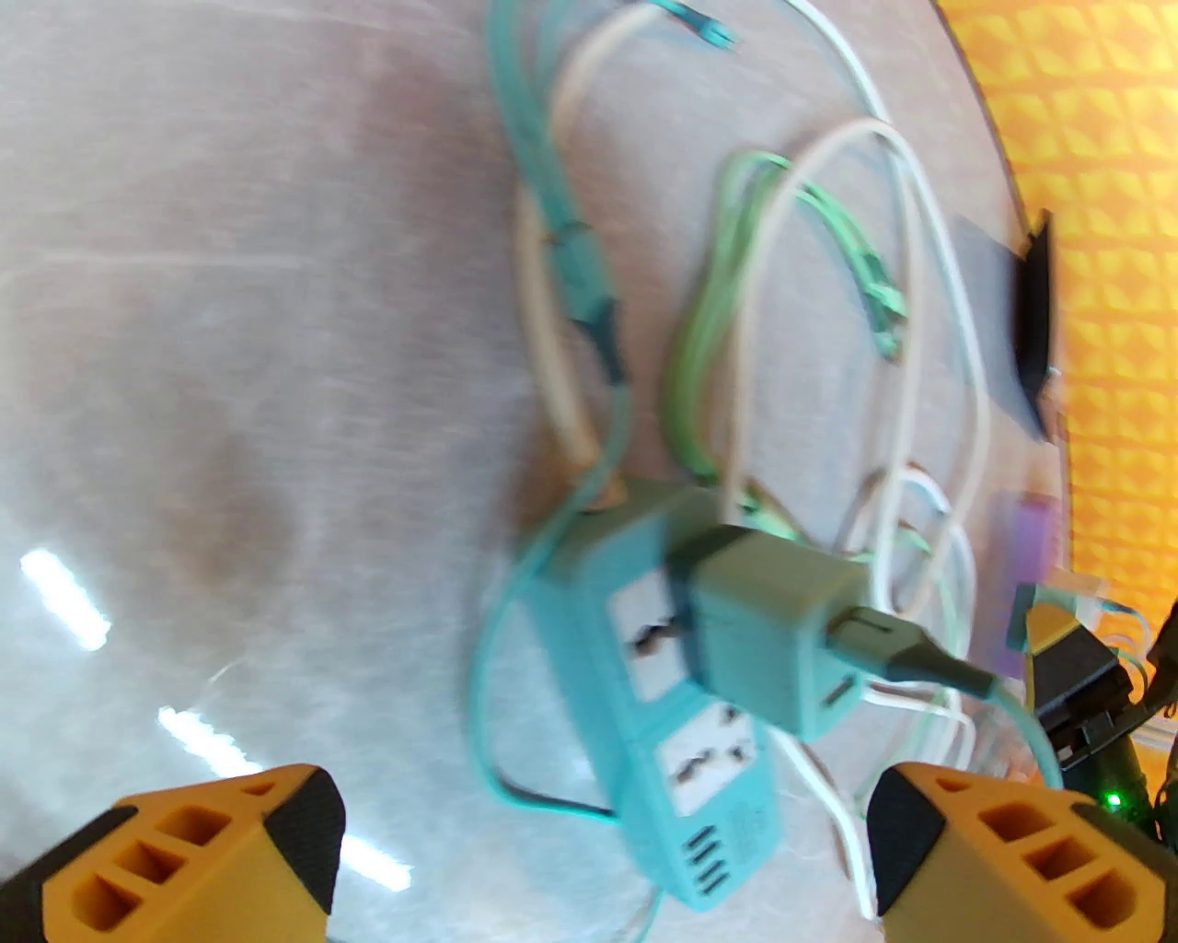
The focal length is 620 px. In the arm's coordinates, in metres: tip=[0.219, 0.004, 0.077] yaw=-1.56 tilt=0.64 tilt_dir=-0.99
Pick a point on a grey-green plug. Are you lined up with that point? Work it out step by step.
Grey-green plug: pixel (773, 617)
Going straight down, the gripper lands at: (406, 639)
Error right in the picture ≈ 0.056 m
Error up in the picture ≈ 0.014 m
Picture right, in the arm's axes = (cos(yaw), sin(yaw)) = (cos(-1.56), sin(-1.56)) = (0.011, -1.000)
Picture up, in the arm's axes = (-sin(yaw), cos(yaw)) = (1.000, 0.011)
Move = error right × picture right + error up × picture up = 0.056 × (0.011, -1.000) + 0.014 × (1.000, 0.011) = (0.015, -0.056) m
New position = tip + move = (0.219, 0.004) + (0.015, -0.056) = (0.234, -0.052) m
Distance to move = √(0.015² + (-0.056)²) = 0.058 m
Lined up (within 0.02 m)? 0.058 ≥ 0.02, so no
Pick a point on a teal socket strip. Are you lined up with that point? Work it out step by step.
Teal socket strip: pixel (574, 599)
Going straight down, the gripper lands at: (406, 639)
Error right in the picture ≈ 0.031 m
Error up in the picture ≈ 0.015 m
Picture right, in the arm's axes = (cos(yaw), sin(yaw)) = (cos(-1.56), sin(-1.56)) = (0.011, -1.000)
Picture up, in the arm's axes = (-sin(yaw), cos(yaw)) = (1.000, 0.011)
Move = error right × picture right + error up × picture up = 0.031 × (0.011, -1.000) + 0.015 × (1.000, 0.011) = (0.015, -0.031) m
New position = tip + move = (0.219, 0.004) + (0.015, -0.031) = (0.234, -0.027) m
Distance to move = √(0.015² + (-0.031)²) = 0.034 m
Lined up (within 0.02 m)? 0.034 ≥ 0.02, so no
